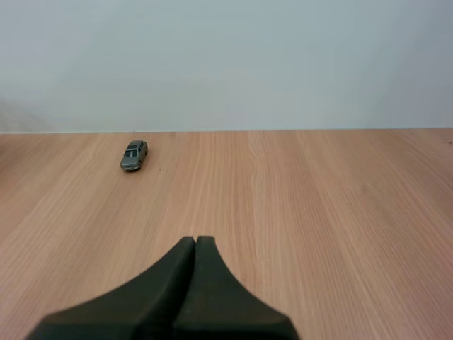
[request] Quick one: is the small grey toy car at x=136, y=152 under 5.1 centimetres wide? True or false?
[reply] True
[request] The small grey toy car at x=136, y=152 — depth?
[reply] 396 millimetres
